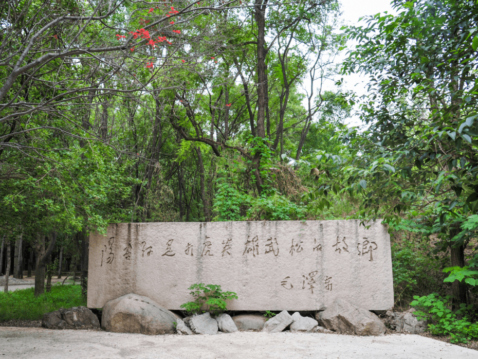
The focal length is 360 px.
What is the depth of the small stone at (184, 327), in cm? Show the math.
Edge pixels: (177, 319), (191, 334)
Physical span ≈ 34.4 cm
Span in the image = sqrt((191 - 177)^2 + (334 - 319)^2) = 21 px
Distance = focal length * physical span / span in the image = 360 * 34.4 / 21 = 589.7 cm
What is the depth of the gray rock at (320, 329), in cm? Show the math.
Edge pixels: (311, 330), (330, 331)
Physical span ≈ 31.0 cm
Span in the image = sqrt((330 - 311)^2 + (331 - 330)^2) = 19 px
Distance = focal length * physical span / span in the image = 360 * 31.0 / 19 = 587.4 cm
